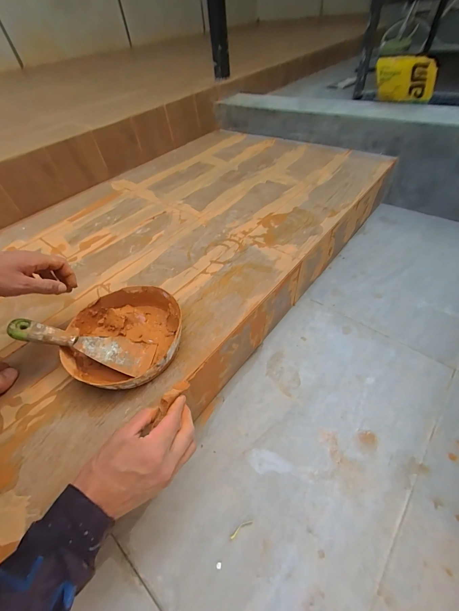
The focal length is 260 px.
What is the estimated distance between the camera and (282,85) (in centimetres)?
159.9

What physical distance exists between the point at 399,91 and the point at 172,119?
785 millimetres

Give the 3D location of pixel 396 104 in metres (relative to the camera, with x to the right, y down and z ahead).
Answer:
(0.579, -0.696, 0.915)

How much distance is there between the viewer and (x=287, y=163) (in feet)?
2.97

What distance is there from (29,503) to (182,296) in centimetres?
35.5

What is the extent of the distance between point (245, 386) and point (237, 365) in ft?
0.15

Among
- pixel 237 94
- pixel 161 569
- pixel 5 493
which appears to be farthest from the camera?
pixel 237 94

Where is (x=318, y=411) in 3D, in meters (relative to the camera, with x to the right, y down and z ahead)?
(0.168, 0.202, 0.502)

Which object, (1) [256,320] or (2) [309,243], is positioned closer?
(1) [256,320]

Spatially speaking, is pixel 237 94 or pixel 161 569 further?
pixel 237 94

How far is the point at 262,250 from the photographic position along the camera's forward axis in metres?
0.59

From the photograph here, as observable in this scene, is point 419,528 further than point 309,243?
No

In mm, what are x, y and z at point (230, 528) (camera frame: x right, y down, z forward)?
(1, 339, 402)

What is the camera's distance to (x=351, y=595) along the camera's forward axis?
1.136 feet

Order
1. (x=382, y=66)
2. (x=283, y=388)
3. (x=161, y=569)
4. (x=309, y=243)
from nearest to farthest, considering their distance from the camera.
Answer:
1. (x=161, y=569)
2. (x=283, y=388)
3. (x=309, y=243)
4. (x=382, y=66)

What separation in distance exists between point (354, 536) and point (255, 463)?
0.545 ft

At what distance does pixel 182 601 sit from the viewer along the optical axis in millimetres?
358

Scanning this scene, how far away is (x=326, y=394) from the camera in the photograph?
52.3 cm

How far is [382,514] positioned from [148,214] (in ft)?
2.65

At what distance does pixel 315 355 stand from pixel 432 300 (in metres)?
0.35

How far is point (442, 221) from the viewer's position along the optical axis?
881mm

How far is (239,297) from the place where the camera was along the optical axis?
0.50 metres

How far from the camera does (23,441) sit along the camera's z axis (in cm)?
36.2
